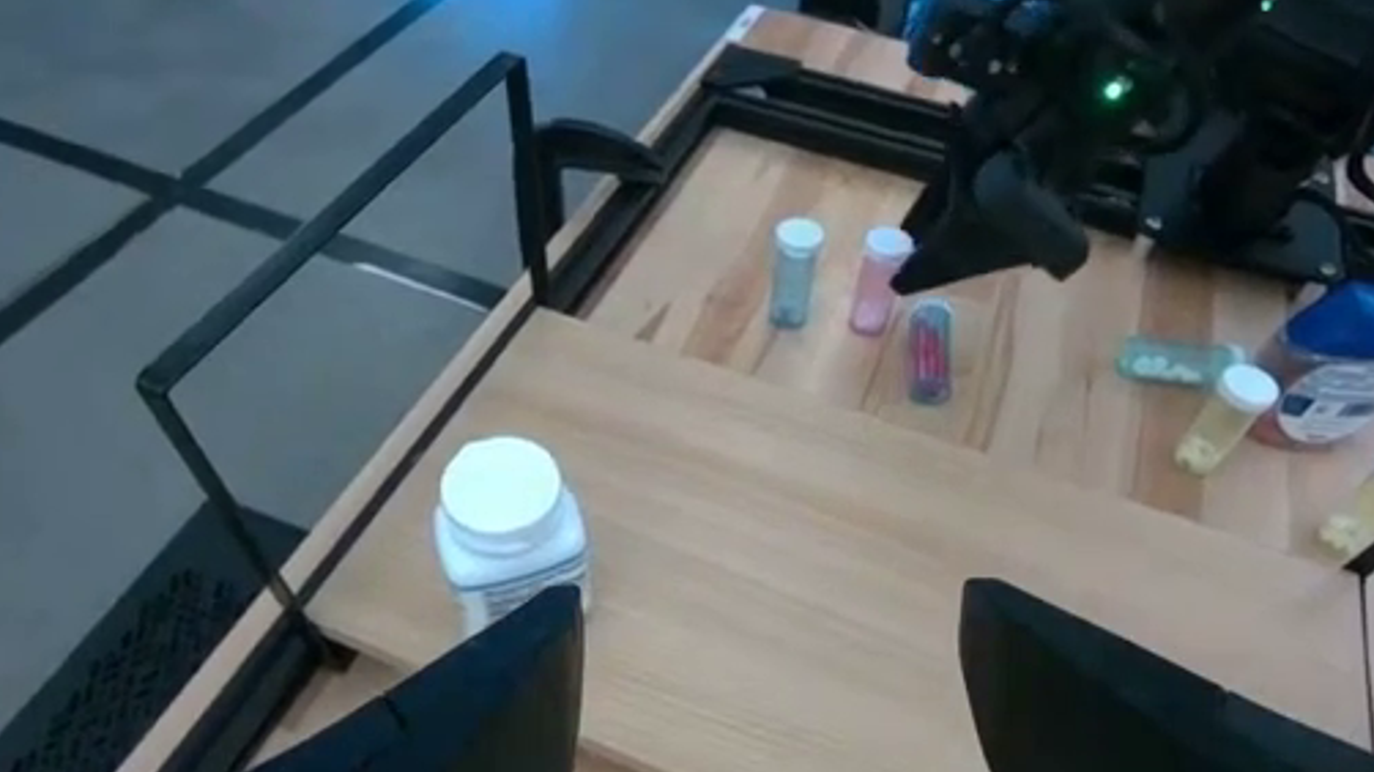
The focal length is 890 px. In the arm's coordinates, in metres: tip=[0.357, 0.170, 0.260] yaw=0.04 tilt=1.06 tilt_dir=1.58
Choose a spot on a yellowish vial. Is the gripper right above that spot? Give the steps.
Yellowish vial: pixel (1243, 392)
Spot straight below the gripper: below the picture
Error right in the picture ≈ 0.269 m
Error up in the picture ≈ 0.250 m
Picture right, in the arm's axes = (cos(yaw), sin(yaw)) = (cos(0.04), sin(0.04)) = (0.999, 0.040)
Picture up, in the arm's axes = (-sin(yaw), cos(yaw)) = (-0.040, 0.999)
Move = error right × picture right + error up × picture up = 0.269 × (0.999, 0.040) + 0.250 × (-0.040, 0.999) = (0.259, 0.261) m
New position = tip + move = (0.357, 0.170) + (0.259, 0.261) = (0.616, 0.431) m
Distance to move = √(0.259² + 0.261²) = 0.368 m
Lined up (within 0.02 m)? 0.368 ≥ 0.02, so no
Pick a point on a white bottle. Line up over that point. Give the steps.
White bottle: pixel (507, 524)
Spot straight below the gripper: below the picture
Error right in the picture ≈ -0.062 m
Error up in the picture ≈ 0.112 m
Picture right, in the arm's axes = (cos(yaw), sin(yaw)) = (cos(0.04), sin(0.04)) = (0.999, 0.040)
Picture up, in the arm's axes = (-sin(yaw), cos(yaw)) = (-0.040, 0.999)
Move = error right × picture right + error up × picture up = -0.062 × (0.999, 0.040) + 0.112 × (-0.040, 0.999) = (-0.066, 0.109) m
New position = tip + move = (0.357, 0.170) + (-0.066, 0.109) = (0.291, 0.279) m
Distance to move = √((-0.066)² + 0.109²) = 0.127 m
Lined up before moving (within 0.02 m)? 0.127 ≥ 0.02, so no
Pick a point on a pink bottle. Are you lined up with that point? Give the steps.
Pink bottle: pixel (885, 242)
Spot straight below the gripper: below the picture
Error right in the picture ≈ 0.106 m
Error up in the picture ≈ 0.355 m
Picture right, in the arm's axes = (cos(yaw), sin(yaw)) = (cos(0.04), sin(0.04)) = (0.999, 0.040)
Picture up, in the arm's axes = (-sin(yaw), cos(yaw)) = (-0.040, 0.999)
Move = error right × picture right + error up × picture up = 0.106 × (0.999, 0.040) + 0.355 × (-0.040, 0.999) = (0.092, 0.359) m
New position = tip + move = (0.357, 0.170) + (0.092, 0.359) = (0.449, 0.529) m
Distance to move = √(0.092² + 0.359²) = 0.371 m
Lined up (within 0.02 m)? 0.371 ≥ 0.02, so no
